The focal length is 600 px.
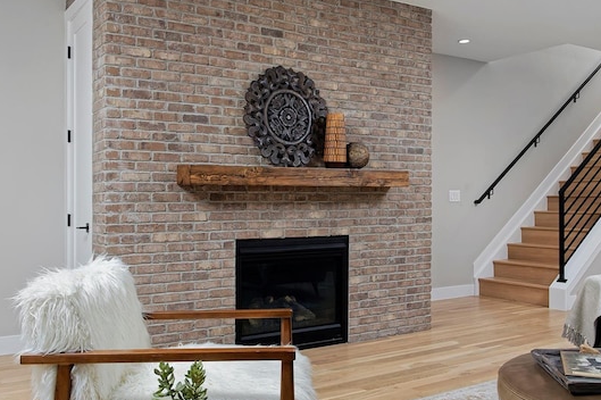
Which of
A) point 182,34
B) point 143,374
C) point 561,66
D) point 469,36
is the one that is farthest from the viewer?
point 561,66

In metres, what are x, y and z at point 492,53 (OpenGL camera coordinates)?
(2.09, 1.59, -6.51)

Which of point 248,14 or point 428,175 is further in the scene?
point 428,175

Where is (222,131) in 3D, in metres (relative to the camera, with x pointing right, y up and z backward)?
(-0.53, 0.46, -4.02)

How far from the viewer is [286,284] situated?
14.5ft

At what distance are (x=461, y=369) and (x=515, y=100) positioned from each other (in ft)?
14.1

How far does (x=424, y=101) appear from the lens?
5.03 metres

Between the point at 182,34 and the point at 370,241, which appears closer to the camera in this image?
the point at 182,34

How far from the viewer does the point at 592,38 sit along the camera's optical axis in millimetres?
5967

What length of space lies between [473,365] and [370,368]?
2.27 ft

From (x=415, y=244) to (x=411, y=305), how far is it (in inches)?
19.7

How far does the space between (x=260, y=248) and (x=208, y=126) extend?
918 millimetres

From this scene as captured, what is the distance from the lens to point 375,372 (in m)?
3.78

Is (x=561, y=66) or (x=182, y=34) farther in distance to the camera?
(x=561, y=66)

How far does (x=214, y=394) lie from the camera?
6.63ft

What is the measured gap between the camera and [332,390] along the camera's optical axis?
3407mm

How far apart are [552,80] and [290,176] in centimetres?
494

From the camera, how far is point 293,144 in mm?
4242

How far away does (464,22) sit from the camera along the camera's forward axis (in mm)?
5314

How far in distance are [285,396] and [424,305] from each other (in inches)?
128

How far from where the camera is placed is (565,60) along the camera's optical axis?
25.0ft

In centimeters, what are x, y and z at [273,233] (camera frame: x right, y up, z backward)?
(-19, -24, -425)

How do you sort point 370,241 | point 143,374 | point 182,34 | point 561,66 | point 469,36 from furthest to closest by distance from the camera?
point 561,66 > point 469,36 > point 370,241 > point 182,34 > point 143,374
